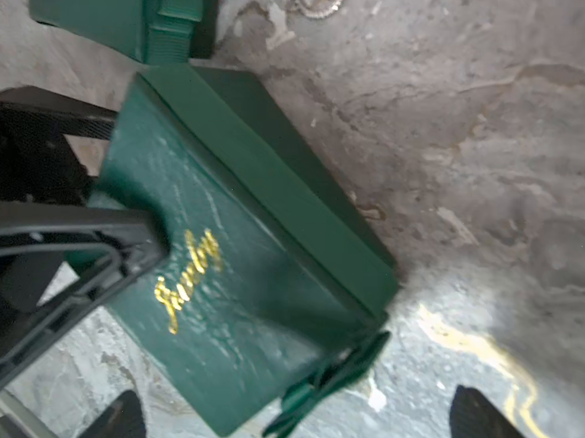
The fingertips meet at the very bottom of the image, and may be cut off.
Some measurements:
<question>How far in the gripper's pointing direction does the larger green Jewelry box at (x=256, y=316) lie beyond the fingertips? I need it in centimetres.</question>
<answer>2.3 centimetres</answer>
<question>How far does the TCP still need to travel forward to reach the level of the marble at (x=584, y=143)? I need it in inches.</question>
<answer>0.9 inches</answer>
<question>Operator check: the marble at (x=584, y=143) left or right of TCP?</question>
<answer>right</answer>
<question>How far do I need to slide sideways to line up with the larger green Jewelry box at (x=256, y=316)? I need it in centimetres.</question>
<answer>1.4 centimetres left</answer>
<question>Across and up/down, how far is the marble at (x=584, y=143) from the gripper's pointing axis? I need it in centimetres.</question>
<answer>6.4 centimetres right, 5.5 centimetres up</answer>
